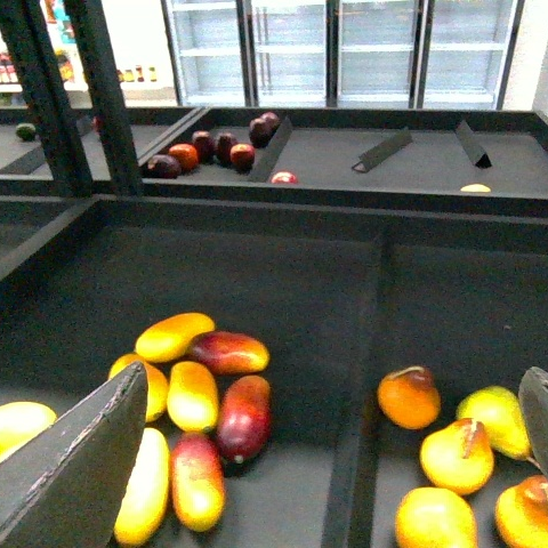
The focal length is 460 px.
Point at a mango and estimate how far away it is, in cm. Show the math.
Pixel: (164, 341)
Opposite edges: (139, 354), (211, 318)
Size in pixels = sqrt((211 - 139)^2 + (354 - 318)^2) = 80 px
Physical size ≈ 12.0 cm
Distance = focal length * physical size / size in pixels = 460 * 12.0 / 80 = 69.0 cm
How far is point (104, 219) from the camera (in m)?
1.043
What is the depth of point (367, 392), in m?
0.576
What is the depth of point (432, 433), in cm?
56.2
